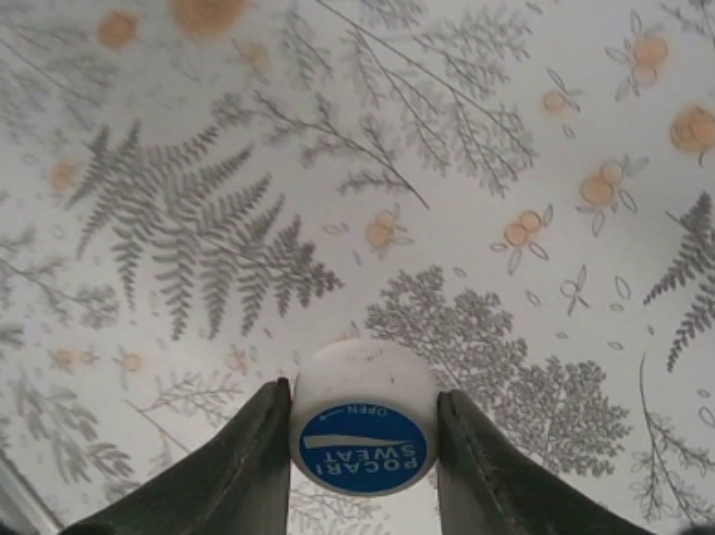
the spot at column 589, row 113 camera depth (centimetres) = 30
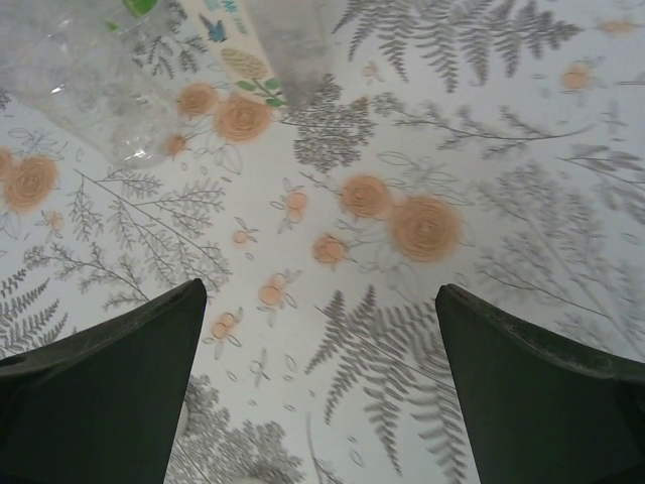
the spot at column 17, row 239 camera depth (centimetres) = 29
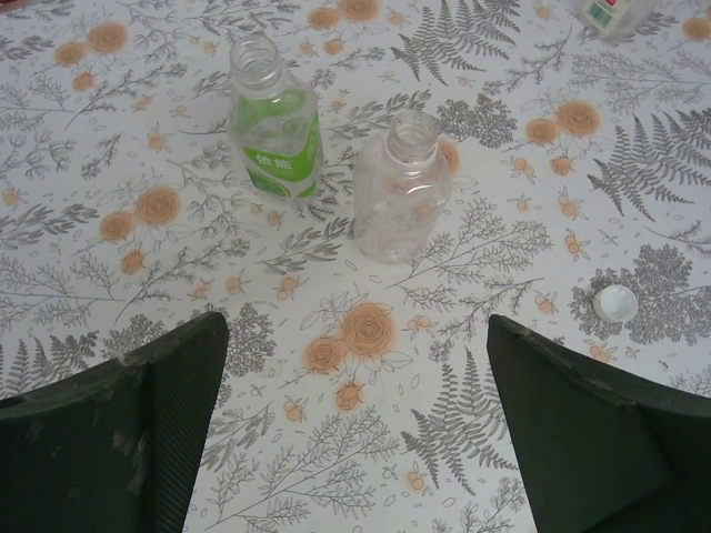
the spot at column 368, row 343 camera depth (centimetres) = 36
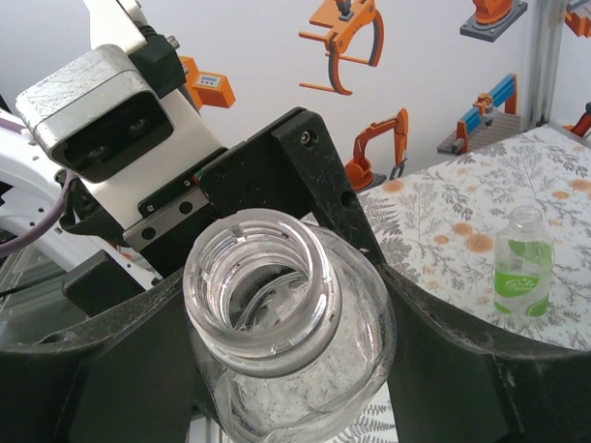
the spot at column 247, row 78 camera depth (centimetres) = 66
